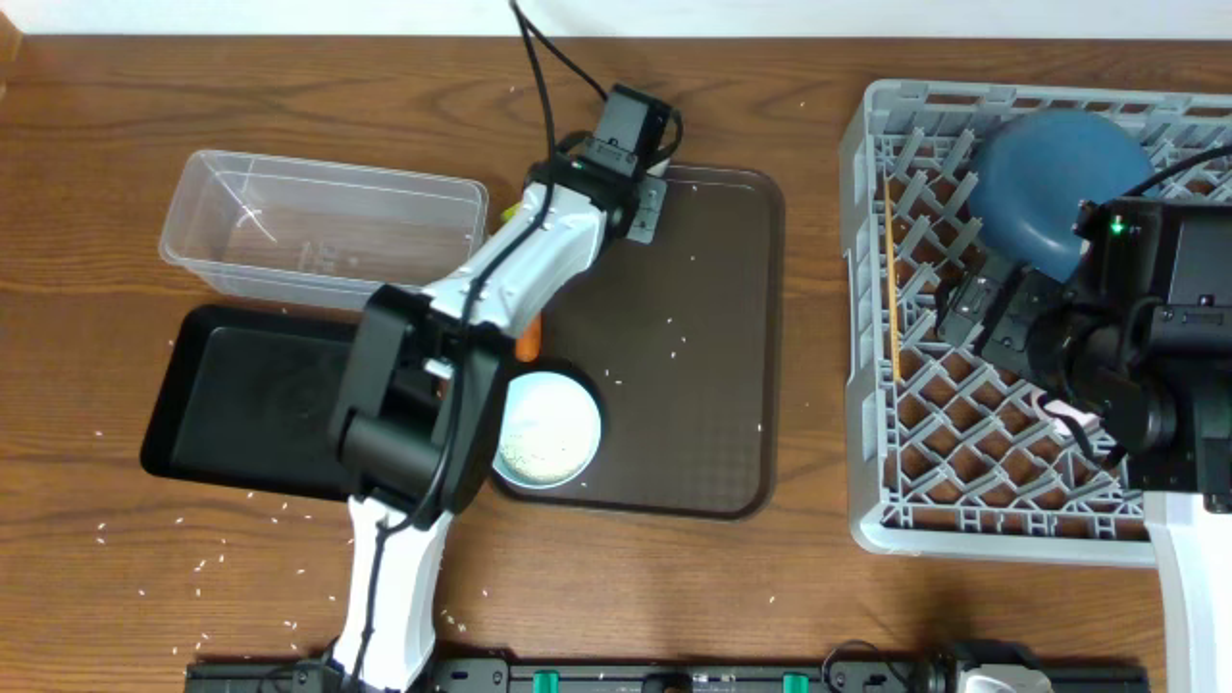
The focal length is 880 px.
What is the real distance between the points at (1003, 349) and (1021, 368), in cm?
1.8
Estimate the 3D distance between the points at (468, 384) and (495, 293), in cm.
7.3
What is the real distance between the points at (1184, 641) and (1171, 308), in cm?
16.1
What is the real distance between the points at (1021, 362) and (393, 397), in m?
0.406
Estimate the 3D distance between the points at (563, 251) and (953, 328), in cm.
27.3
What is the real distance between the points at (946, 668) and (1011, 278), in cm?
32.9
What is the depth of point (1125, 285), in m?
0.468
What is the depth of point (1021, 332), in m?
0.571
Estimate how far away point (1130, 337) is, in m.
0.478
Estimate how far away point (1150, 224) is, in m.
0.455
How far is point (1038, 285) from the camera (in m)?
0.564
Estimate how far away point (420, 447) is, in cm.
53.2
